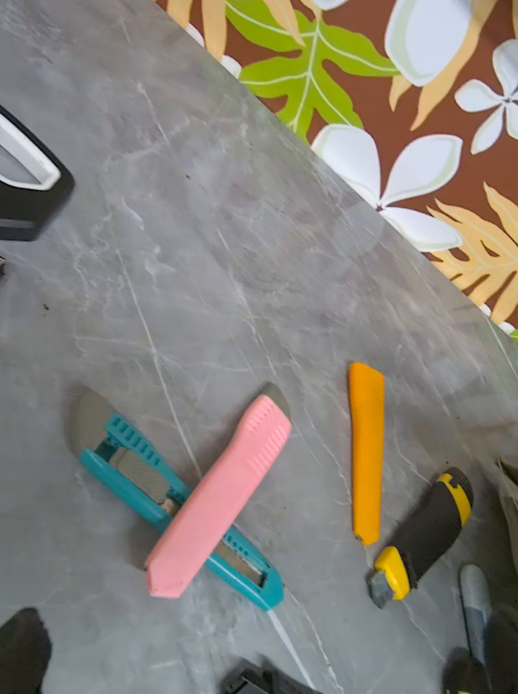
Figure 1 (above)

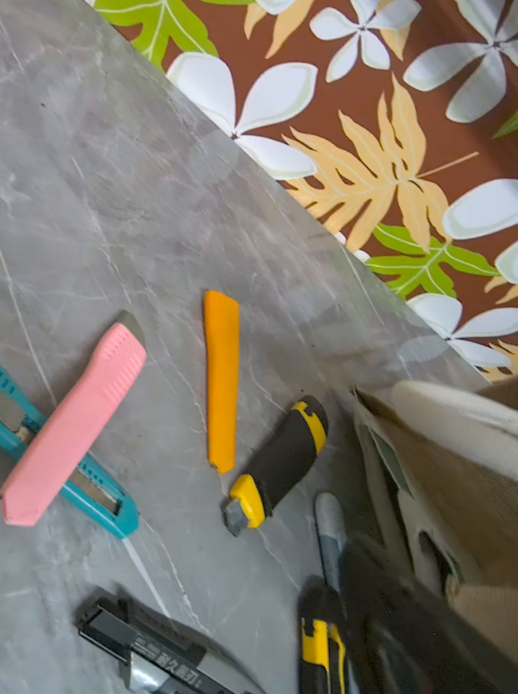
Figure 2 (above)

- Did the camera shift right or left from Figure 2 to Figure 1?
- Left.
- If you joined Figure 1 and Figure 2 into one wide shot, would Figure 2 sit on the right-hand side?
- Yes.
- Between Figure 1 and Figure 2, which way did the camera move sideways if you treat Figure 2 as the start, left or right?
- Left.
